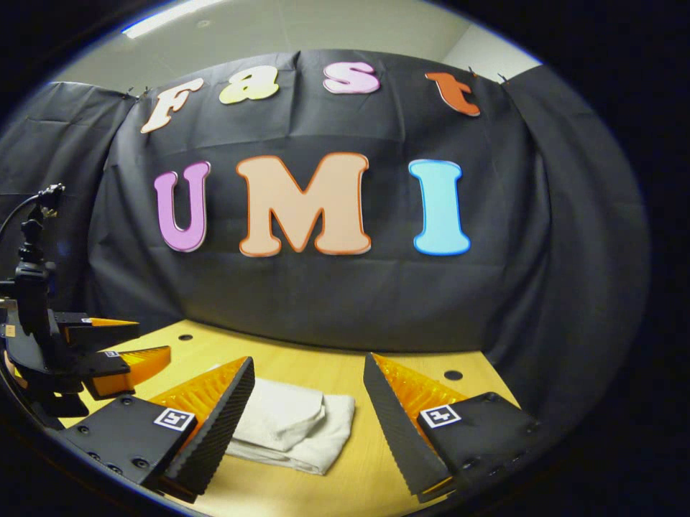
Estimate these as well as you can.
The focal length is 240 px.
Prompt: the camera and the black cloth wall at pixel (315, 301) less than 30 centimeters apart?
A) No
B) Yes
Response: A

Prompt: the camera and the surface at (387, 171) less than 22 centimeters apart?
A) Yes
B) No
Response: B

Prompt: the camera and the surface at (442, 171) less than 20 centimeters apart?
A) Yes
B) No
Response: B

